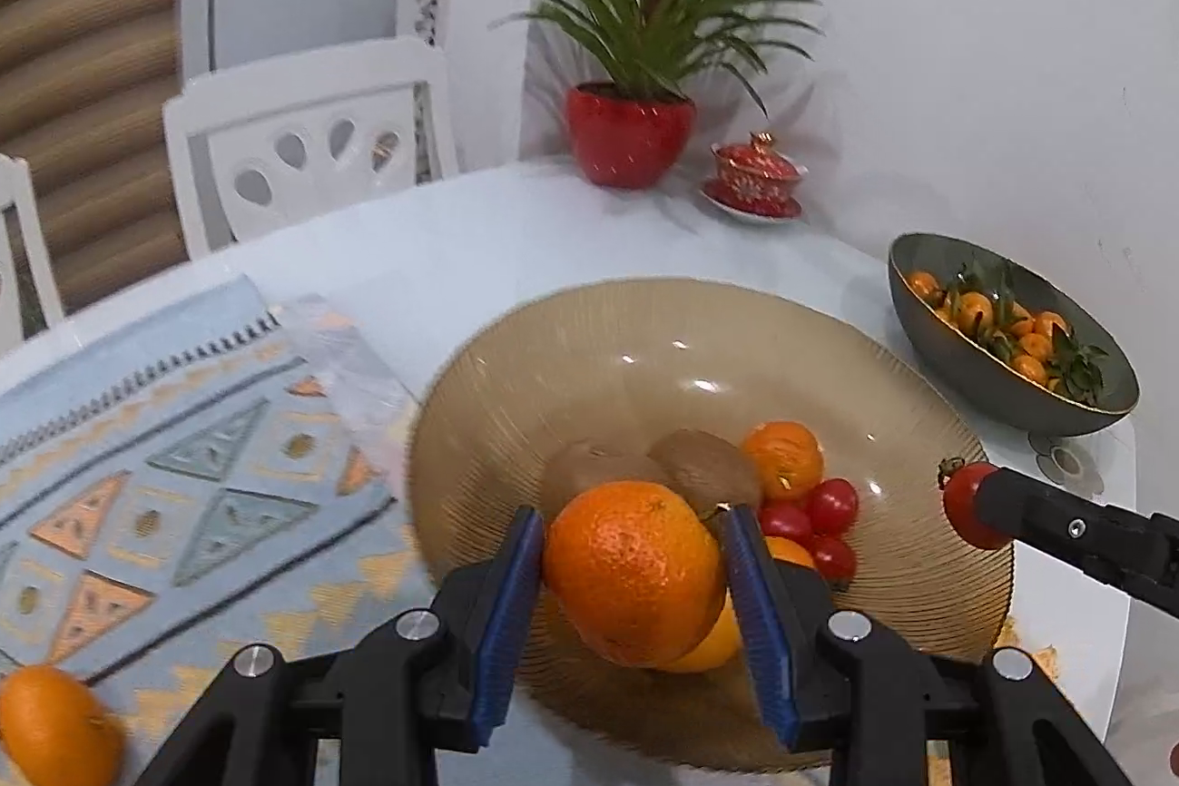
Ranking the red potted plant and the big orange at <633, 566> by depth, the farther comes out as the red potted plant.
Measured from the camera, the amber bowl at <613, 361> is 13 inches away.
The amber bowl at <613, 361> and the big orange at <633, 566> are 9 inches apart.
